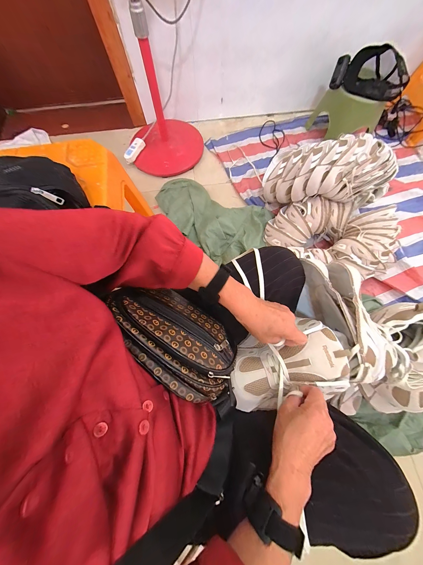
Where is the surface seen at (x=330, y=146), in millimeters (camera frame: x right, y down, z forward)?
(405, -462, 658)

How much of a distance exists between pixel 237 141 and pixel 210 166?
25.7 cm

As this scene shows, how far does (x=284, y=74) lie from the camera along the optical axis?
3.503 feet

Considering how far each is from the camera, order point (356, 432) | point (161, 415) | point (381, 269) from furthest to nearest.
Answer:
1. point (381, 269)
2. point (356, 432)
3. point (161, 415)

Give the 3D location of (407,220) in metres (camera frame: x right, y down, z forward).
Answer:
(0.933, -0.292, 0.917)

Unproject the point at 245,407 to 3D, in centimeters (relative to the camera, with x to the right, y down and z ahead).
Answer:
(6.4, 23.2, 35.8)

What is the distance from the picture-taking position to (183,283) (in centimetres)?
31.6

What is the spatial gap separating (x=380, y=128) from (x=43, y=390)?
1.797 meters

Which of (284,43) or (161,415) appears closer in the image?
(161,415)

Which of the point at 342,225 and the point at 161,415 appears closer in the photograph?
the point at 161,415

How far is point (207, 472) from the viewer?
0.906ft

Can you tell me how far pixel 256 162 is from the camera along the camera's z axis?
1.088 meters

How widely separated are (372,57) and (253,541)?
1.526 m

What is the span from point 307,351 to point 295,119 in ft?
4.693

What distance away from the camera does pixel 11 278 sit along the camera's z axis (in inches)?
6.08

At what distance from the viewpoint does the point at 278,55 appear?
3.287ft

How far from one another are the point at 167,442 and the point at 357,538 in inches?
11.25

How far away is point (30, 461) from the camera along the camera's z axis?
0.123 meters

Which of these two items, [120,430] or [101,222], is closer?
[120,430]

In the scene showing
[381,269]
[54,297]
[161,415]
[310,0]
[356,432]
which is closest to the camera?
[54,297]

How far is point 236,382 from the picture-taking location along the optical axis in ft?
1.142

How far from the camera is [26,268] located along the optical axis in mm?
162

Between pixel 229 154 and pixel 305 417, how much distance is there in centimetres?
126.8
